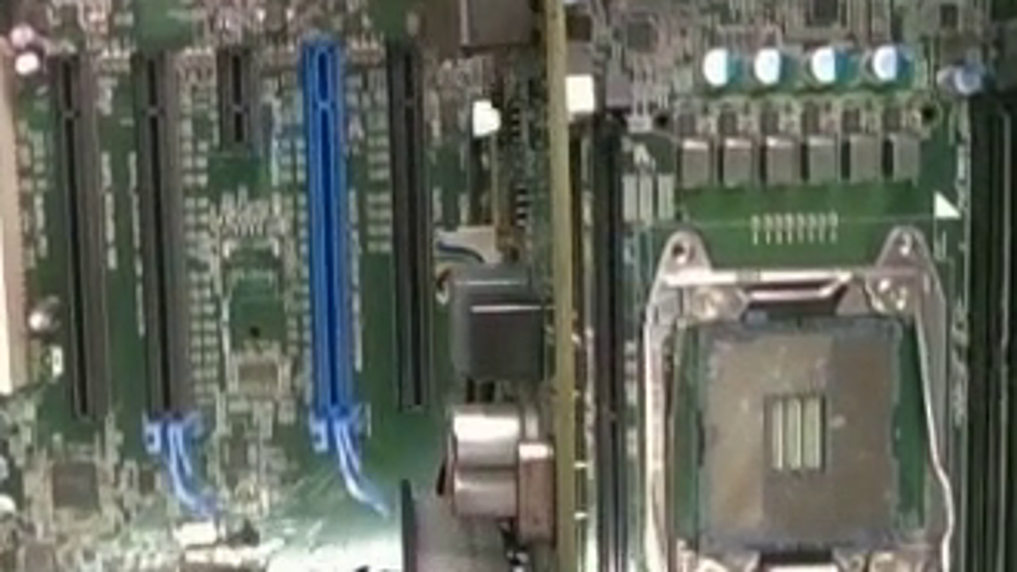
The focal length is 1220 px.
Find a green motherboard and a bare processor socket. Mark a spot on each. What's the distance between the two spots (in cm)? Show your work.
Green motherboard: pixel (811, 17), depth ≈ 29.8 cm
Bare processor socket: pixel (792, 434), depth ≈ 30.5 cm
Difference across the image ≈ 10.3 cm
Depth difference = 30.5 − 29.8 = 0.7 cm
Total distance = √(difference across the image² + depth difference²) = √(10.3² + 0.7²) = 10.3 cm
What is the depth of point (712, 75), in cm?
29.2
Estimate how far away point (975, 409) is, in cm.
30.4
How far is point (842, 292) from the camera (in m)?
0.302
